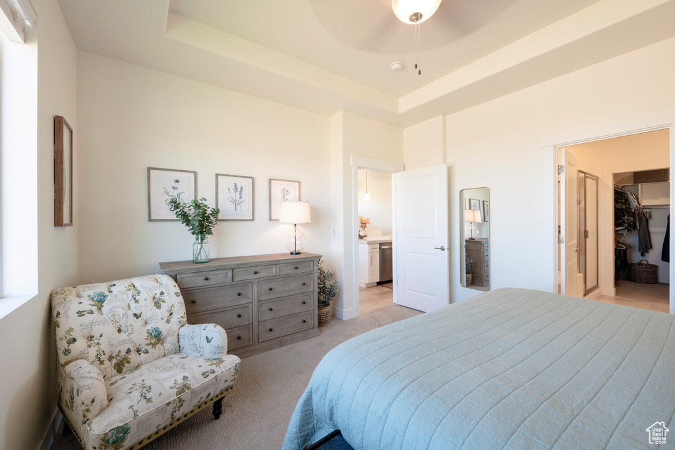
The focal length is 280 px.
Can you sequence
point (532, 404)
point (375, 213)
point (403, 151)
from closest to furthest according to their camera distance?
1. point (532, 404)
2. point (403, 151)
3. point (375, 213)

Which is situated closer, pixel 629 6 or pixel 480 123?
pixel 629 6

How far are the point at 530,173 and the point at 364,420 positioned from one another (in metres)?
3.21

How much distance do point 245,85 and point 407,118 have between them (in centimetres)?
218

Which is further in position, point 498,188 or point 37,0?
point 498,188

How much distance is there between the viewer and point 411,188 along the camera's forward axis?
405cm

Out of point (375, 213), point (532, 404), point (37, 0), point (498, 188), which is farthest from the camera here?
point (375, 213)

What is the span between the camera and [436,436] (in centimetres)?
78

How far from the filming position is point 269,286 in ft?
9.02

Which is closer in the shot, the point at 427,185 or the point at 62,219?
the point at 62,219

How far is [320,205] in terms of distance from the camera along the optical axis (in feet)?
12.1

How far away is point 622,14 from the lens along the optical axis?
2008 millimetres

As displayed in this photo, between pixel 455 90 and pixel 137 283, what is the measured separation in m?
3.50

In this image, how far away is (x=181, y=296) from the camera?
2.09 meters

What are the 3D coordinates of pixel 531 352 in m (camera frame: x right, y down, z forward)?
(0.82, 0.54, 1.18)

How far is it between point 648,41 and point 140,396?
4.34 m

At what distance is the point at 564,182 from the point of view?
2.88 m

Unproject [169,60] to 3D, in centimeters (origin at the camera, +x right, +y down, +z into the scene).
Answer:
(-149, -146, 247)

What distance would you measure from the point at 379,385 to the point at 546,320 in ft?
3.78

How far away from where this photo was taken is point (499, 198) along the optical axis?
11.0 ft

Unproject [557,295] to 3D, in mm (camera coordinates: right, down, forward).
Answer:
(1617, 519, 2047)

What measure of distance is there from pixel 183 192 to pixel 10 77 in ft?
4.59

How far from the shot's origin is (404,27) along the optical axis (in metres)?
2.31
